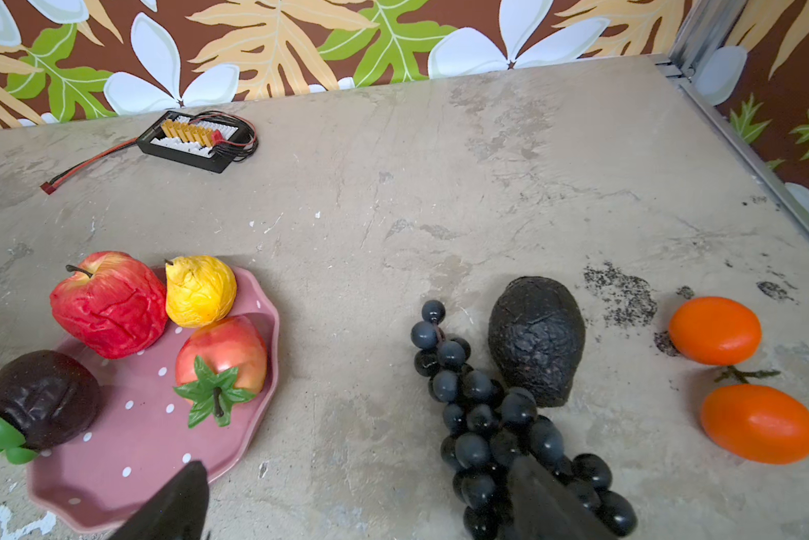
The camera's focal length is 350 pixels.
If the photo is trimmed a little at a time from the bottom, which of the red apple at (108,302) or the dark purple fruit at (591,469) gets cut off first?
The dark purple fruit
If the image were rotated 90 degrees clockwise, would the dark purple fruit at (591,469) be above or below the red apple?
Below
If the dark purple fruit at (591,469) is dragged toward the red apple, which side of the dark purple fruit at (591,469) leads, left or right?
Left
